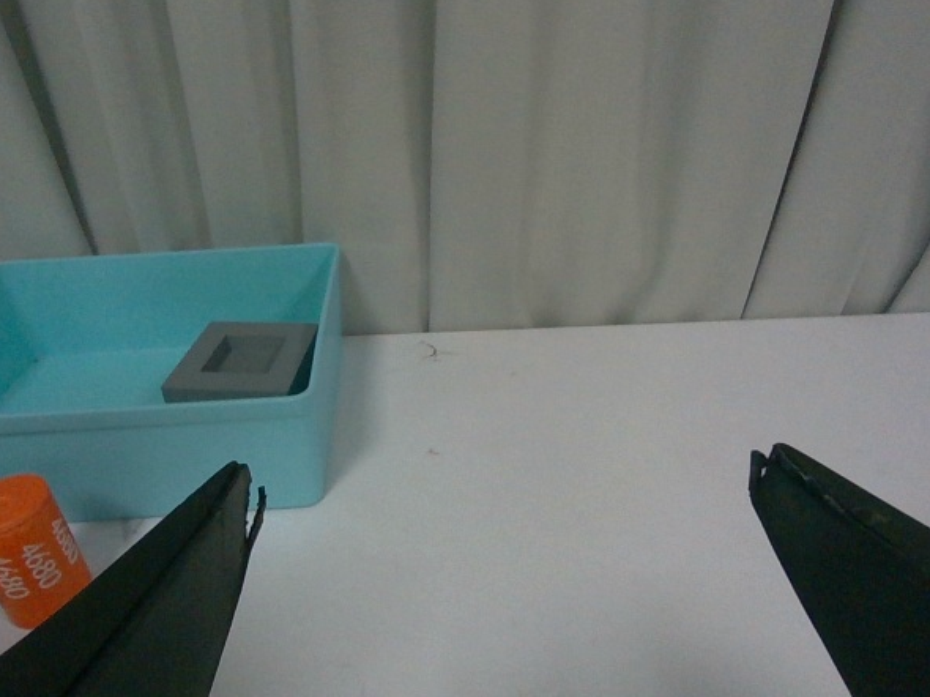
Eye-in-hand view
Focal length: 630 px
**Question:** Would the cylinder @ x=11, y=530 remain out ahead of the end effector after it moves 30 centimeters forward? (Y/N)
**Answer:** N

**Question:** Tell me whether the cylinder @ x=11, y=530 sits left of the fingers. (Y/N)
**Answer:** Y

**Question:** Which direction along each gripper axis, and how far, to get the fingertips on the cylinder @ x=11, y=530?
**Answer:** 22.6 centimeters to the left, 18.5 centimeters down, 15.1 centimeters forward

